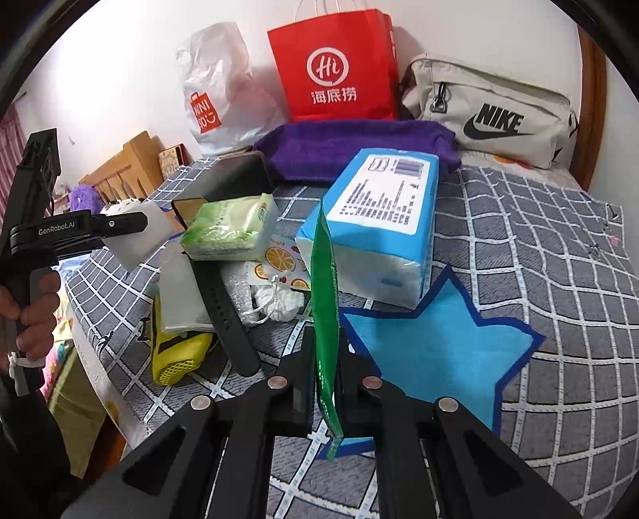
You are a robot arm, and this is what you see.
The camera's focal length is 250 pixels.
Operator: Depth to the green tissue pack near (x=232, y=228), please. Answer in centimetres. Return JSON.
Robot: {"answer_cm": 17.1}
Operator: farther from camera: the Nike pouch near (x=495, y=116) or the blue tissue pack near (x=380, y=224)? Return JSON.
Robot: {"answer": "Nike pouch"}
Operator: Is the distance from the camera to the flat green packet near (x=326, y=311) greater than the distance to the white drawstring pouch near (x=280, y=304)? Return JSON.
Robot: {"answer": false}
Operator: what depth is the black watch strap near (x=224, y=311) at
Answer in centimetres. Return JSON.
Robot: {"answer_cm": 16.9}
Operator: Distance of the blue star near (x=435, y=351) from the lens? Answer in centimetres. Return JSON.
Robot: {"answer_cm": 14.7}
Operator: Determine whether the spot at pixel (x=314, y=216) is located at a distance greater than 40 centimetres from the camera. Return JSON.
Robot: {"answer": false}
